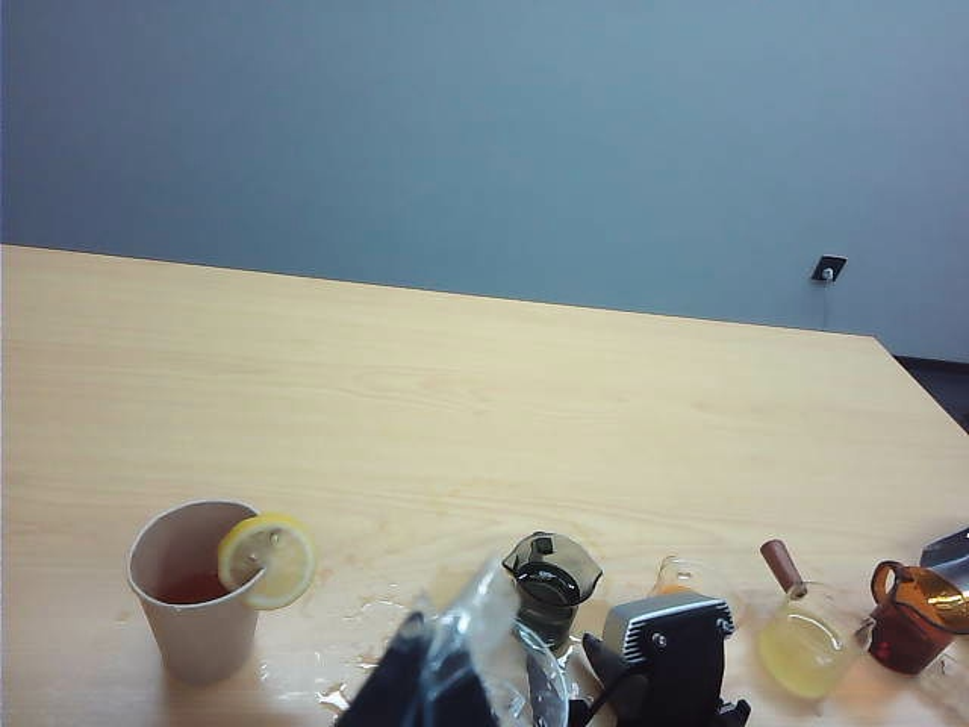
- After a vertical flip of this frame, where would the tan paper cup appear: left or right?
Options: left | right
- left
- Suppose the tan paper cup gets bumped leftward in the photo. Does that move it toward the centre?
Options: no | yes
- no
